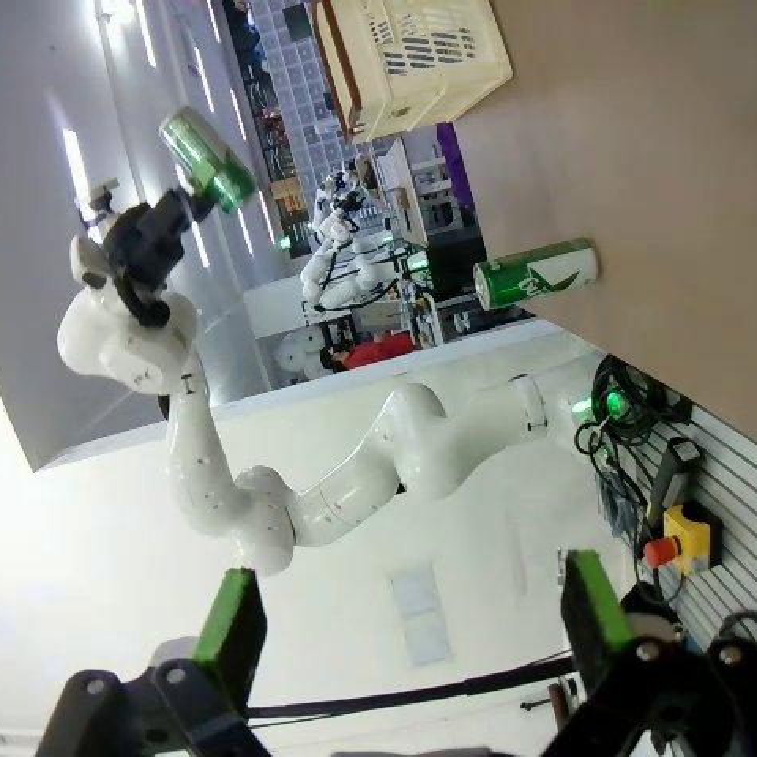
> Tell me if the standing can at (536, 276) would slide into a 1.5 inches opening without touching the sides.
no
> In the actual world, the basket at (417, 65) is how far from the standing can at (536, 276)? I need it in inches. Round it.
12
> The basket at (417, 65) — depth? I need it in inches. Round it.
24
